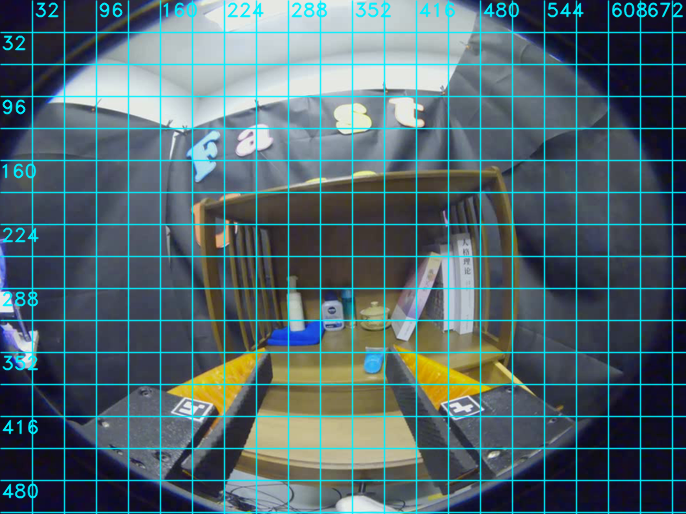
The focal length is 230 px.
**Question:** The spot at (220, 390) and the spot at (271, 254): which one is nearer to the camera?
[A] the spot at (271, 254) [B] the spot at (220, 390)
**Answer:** B

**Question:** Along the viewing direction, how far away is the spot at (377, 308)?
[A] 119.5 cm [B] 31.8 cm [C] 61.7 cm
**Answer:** C

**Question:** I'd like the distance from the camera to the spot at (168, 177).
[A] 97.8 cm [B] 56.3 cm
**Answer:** A

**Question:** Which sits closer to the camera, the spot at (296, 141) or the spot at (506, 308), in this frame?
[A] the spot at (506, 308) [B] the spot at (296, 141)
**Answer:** A

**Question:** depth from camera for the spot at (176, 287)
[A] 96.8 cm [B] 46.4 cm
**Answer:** A

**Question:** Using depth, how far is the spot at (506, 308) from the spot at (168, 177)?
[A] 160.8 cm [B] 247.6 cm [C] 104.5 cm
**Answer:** A

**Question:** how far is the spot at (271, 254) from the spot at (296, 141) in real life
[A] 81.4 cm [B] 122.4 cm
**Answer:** A

